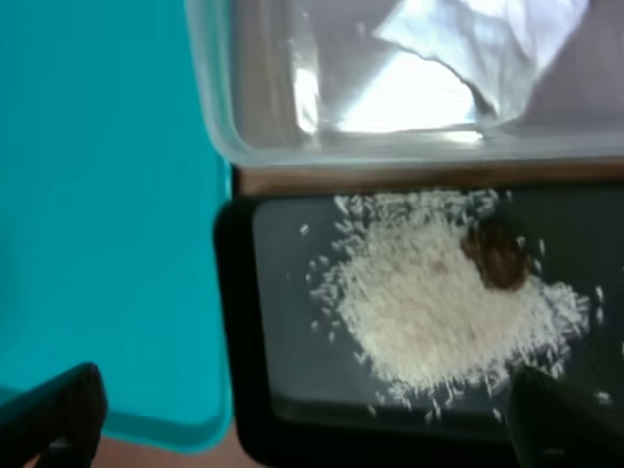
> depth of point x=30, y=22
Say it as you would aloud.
Thirty centimetres
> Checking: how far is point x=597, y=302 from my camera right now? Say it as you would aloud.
Twenty-five centimetres
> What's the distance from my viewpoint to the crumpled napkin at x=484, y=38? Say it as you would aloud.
Twenty-one centimetres
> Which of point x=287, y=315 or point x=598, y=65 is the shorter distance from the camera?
Point x=598, y=65
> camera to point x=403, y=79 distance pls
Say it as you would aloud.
Twenty-four centimetres
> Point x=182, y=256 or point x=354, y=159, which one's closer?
Point x=354, y=159
